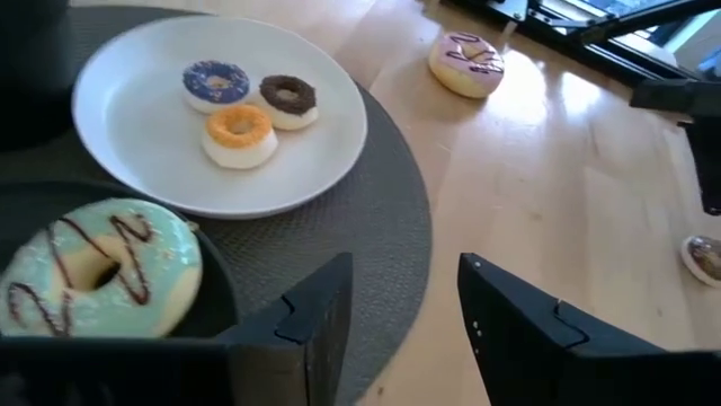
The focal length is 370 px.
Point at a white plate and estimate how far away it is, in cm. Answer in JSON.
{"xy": [139, 124], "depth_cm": 25.0}
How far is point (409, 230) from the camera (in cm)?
27.1
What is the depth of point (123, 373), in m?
0.035
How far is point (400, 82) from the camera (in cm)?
37.6
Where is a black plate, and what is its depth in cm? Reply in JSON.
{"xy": [36, 202], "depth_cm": 19.1}
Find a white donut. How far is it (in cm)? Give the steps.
Location: (464, 60)
Endpoints: (432, 47), (499, 80)
Apparent span = √((499 - 432)² + (80 - 47)²) = 75 px
True span ≈ 7.8 cm
Distance from the camera = focal length × true span / apparent span = 370 × 7.8 / 75 = 38.5 cm
